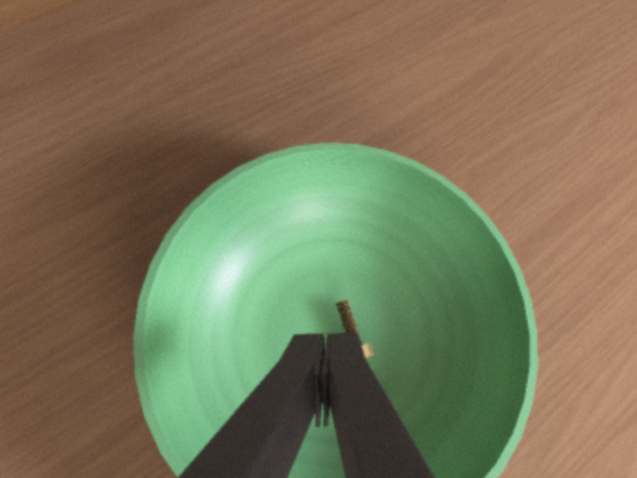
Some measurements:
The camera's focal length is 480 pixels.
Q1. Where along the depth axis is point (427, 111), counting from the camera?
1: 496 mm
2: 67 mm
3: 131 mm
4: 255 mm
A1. 4

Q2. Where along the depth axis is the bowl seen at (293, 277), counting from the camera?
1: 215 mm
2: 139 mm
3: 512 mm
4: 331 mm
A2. 1

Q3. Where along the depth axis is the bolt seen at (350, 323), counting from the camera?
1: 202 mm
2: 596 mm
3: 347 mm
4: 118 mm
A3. 1

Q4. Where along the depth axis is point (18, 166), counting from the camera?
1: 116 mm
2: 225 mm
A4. 2

